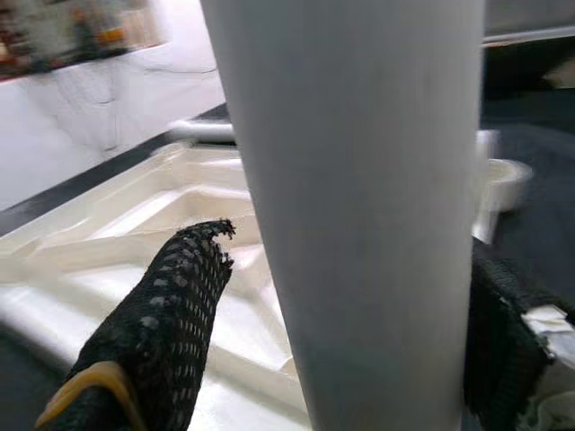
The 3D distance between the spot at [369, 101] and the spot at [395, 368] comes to 4 cm.
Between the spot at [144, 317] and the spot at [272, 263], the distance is 2 cm.
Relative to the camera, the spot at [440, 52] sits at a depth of 5 cm.
